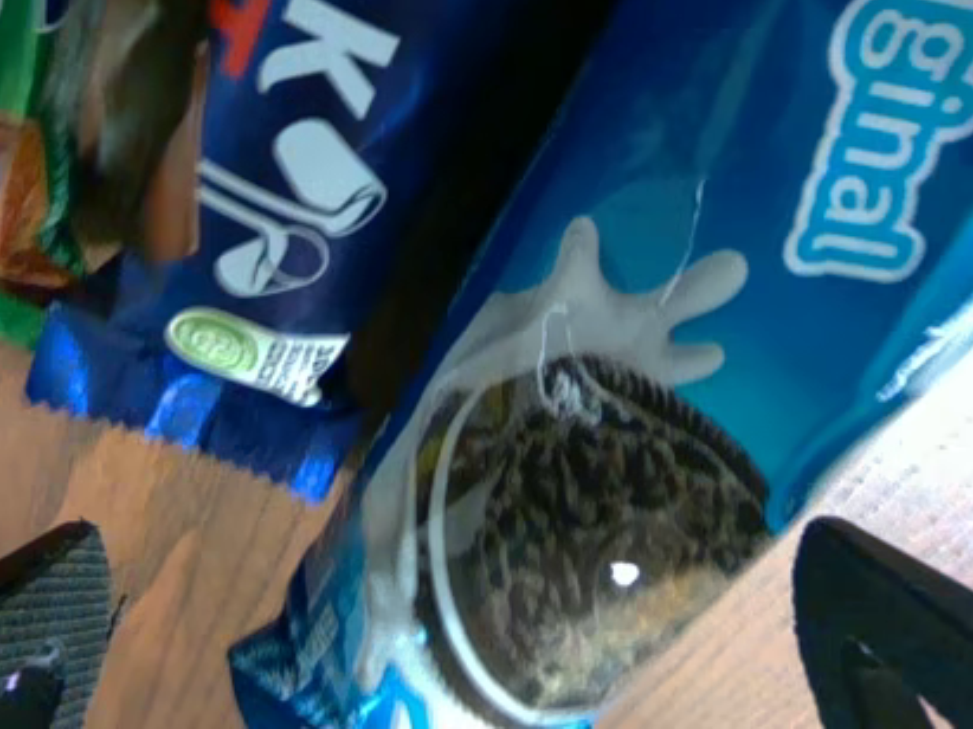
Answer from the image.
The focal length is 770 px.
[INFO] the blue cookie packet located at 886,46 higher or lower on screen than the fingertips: higher
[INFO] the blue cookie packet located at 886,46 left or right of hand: right
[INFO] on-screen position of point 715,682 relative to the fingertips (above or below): below
